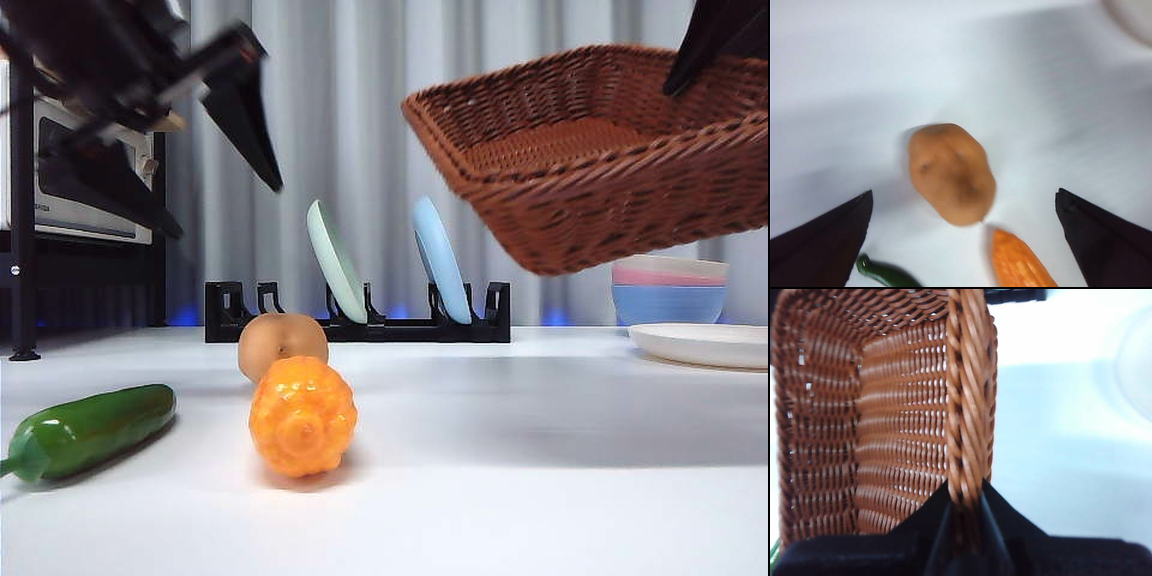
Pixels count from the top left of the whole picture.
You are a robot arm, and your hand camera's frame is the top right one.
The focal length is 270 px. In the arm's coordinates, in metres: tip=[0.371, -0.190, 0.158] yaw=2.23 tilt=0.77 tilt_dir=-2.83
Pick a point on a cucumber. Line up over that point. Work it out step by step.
Cucumber: at (884, 273)
Where the gripper would land: (920, 220)
Gap right in the picture ≈ -0.028 m
Gap up in the picture ≈ -0.043 m
Picture right, in the arm's axes = (cos(yaw), sin(yaw)) = (cos(2.23), sin(2.23)) = (-0.612, 0.790)
Picture up, in the arm's axes = (-sin(yaw), cos(yaw)) = (-0.790, -0.612)
Move = gap right × picture right + gap up × picture up = -0.028 × (-0.612, 0.790) + (-0.043) × (-0.790, -0.612) = (0.051, 0.004) m
New position = tip + move = (0.371, -0.190) + (0.051, 0.004) = (0.422, -0.186) m
Distance to move = √(0.051² + 0.004²) = 0.051 m
Lined up before moving (within 0.02 m)? 0.051 ≥ 0.02, so no
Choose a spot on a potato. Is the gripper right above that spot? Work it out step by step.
Potato: at (950, 173)
Where the gripper would land: (920, 220)
Gap right in the picture ≈ 0.013 m
Gap up in the picture ≈ 0.032 m
Picture right, in the arm's axes = (cos(yaw), sin(yaw)) = (cos(2.23), sin(2.23)) = (-0.612, 0.790)
Picture up, in the arm's axes = (-sin(yaw), cos(yaw)) = (-0.790, -0.612)
Move = gap right × picture right + gap up × picture up = 0.013 × (-0.612, 0.790) + 0.032 × (-0.790, -0.612) = (-0.033, -0.009) m
New position = tip + move = (0.371, -0.190) + (-0.033, -0.009) = (0.338, -0.199) m
Distance to move = √((-0.033)² + (-0.009)²) = 0.034 m
Lined up (within 0.02 m)? 0.034 ≥ 0.02, so no
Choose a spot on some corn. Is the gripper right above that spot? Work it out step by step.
Corn: at (1018, 263)
Where the gripper would land: (920, 220)
Gap right in the picture ≈ 0.075 m
Gap up in the picture ≈ -0.035 m
Picture right, in the arm's axes = (cos(yaw), sin(yaw)) = (cos(2.23), sin(2.23)) = (-0.612, 0.790)
Picture up, in the arm's axes = (-sin(yaw), cos(yaw)) = (-0.790, -0.612)
Move = gap right × picture right + gap up × picture up = 0.075 × (-0.612, 0.790) + (-0.035) × (-0.790, -0.612) = (-0.018, 0.081) m
New position = tip + move = (0.371, -0.190) + (-0.018, 0.081) = (0.353, -0.109) m
Distance to move = √((-0.018)² + 0.081²) = 0.083 m
Lined up (within 0.02 m)? 0.083 ≥ 0.02, so no
